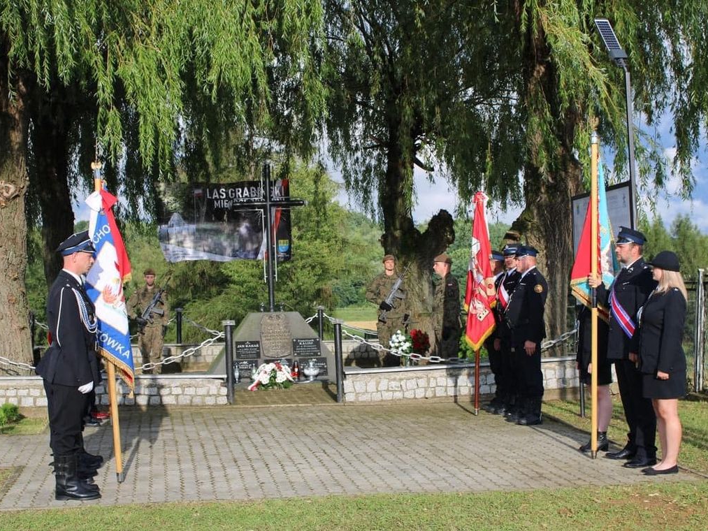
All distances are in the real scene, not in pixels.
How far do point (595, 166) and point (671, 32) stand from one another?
5862mm

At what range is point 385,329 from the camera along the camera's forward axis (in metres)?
14.5

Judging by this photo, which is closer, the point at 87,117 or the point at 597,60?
the point at 597,60

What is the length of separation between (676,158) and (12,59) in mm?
9752

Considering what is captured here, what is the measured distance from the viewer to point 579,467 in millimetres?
7638

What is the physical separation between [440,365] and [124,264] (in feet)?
18.0

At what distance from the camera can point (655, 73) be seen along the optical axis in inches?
530

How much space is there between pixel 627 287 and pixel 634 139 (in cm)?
593

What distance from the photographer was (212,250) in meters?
17.2

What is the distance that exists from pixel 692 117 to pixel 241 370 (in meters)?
7.67

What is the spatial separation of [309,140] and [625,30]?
5399 mm

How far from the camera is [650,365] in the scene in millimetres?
7312

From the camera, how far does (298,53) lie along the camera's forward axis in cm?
1285

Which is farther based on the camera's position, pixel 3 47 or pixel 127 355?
pixel 3 47

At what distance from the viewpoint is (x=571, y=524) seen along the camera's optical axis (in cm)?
590

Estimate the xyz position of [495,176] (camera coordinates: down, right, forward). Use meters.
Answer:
(-1.64, 2.62, 16.01)

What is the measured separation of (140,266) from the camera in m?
41.5

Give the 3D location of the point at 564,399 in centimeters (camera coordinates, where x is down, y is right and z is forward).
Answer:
(184, 290, 1196)

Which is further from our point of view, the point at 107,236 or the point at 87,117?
the point at 87,117

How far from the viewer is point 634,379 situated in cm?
791

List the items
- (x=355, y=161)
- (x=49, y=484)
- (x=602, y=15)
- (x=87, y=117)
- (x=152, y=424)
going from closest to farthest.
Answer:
1. (x=49, y=484)
2. (x=152, y=424)
3. (x=602, y=15)
4. (x=87, y=117)
5. (x=355, y=161)

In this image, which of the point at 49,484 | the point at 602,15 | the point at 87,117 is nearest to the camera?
the point at 49,484

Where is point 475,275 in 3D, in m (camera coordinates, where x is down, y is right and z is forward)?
(0.12, 1.48, 10.54)
